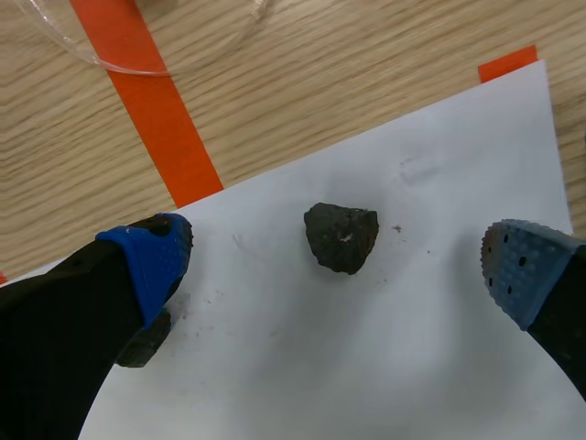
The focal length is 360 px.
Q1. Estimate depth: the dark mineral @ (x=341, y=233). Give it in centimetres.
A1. Around 12.5 cm.

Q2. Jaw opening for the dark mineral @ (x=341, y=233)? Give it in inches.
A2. Around 1.0 in.

